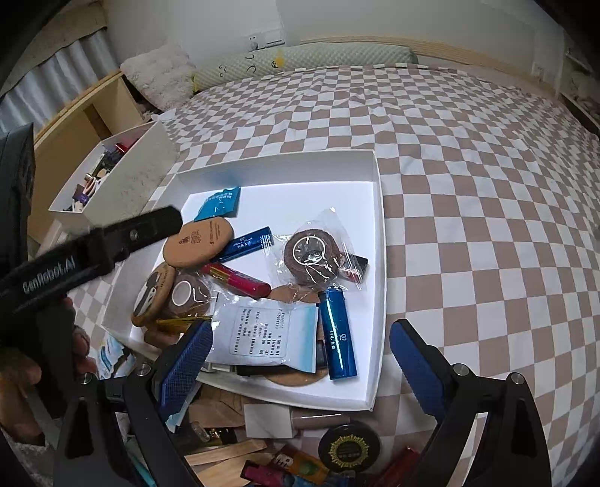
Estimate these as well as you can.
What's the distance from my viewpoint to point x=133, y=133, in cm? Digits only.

39.7

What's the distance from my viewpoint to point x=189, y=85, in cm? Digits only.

68.4

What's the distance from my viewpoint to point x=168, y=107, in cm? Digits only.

64.5

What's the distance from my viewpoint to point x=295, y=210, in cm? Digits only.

28.9

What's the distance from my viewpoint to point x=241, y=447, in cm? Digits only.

14.4

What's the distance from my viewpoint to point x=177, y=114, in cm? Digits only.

62.7

